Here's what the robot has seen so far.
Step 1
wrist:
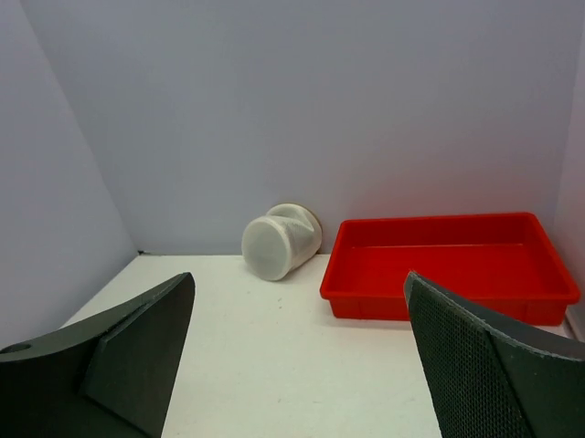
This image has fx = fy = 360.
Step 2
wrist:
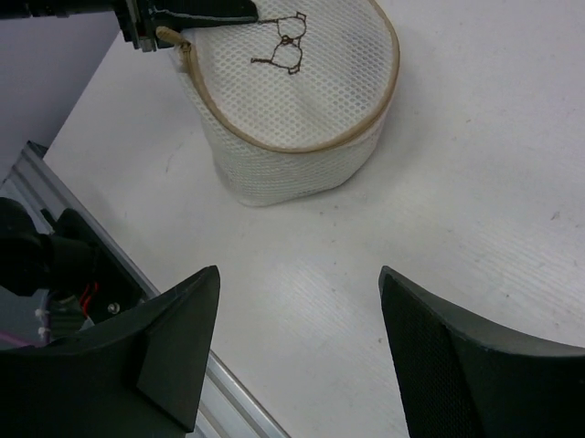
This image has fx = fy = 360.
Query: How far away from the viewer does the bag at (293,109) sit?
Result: 26.2cm
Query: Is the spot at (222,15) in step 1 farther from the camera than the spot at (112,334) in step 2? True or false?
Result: true
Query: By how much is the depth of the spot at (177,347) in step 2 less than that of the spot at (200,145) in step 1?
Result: 83.8cm
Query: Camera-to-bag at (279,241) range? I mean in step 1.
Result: 84.9cm
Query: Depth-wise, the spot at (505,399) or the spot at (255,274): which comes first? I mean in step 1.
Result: the spot at (505,399)
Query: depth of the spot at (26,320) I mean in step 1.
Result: 86.2cm
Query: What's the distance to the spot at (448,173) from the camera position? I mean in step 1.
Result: 80.7cm
